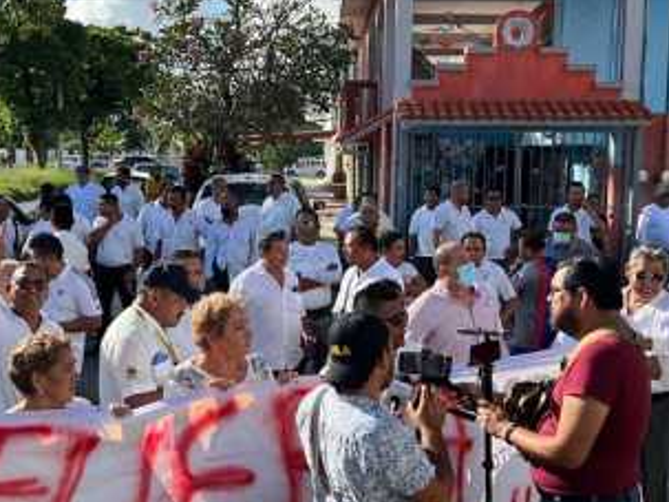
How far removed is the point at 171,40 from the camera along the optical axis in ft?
71.2

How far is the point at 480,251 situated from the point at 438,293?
158cm

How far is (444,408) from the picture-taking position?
305 cm

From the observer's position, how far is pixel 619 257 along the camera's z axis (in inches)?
556

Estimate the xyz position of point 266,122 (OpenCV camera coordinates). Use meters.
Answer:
(-1.59, -2.97, 22.03)

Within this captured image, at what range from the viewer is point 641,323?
4.92 m

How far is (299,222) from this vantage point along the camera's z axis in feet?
26.8

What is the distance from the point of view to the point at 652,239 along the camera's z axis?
35.5 ft

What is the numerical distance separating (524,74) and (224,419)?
36.9ft

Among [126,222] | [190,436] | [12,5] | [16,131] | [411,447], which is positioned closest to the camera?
[411,447]

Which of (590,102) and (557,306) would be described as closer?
(557,306)

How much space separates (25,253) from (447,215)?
615 cm

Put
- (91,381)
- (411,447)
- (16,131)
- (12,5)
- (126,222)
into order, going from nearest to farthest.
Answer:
(411,447), (91,381), (126,222), (12,5), (16,131)

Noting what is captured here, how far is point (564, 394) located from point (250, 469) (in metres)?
1.22

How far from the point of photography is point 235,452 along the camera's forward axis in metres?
3.62

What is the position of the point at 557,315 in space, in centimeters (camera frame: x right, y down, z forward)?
(74, 21, 323)

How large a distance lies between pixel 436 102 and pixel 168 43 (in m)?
9.94

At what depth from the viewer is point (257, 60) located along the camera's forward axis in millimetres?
21837

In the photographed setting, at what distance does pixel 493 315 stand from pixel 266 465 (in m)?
2.55

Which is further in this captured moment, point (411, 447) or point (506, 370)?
point (506, 370)

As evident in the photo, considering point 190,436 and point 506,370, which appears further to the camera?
point 506,370

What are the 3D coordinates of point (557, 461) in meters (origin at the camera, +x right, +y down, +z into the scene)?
(0.70, 0.66, 3.09)

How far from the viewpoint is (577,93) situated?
13.9m
